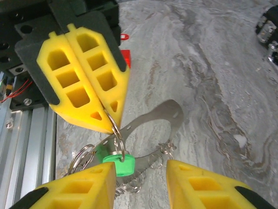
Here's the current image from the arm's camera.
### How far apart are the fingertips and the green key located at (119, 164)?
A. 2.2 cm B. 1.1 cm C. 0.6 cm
A.

